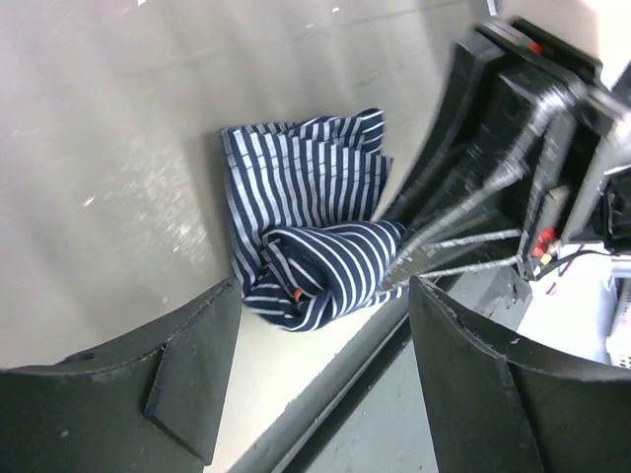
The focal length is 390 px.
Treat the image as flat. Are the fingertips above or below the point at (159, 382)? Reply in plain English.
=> In the image, the fingertips are above the point at (159, 382).
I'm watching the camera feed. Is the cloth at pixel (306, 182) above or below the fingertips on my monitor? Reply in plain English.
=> The cloth at pixel (306, 182) appears above the fingertips in the image.
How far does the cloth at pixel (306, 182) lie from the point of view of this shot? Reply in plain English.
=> In camera coordinates, the cloth at pixel (306, 182) has a depth of 20.5 centimetres.
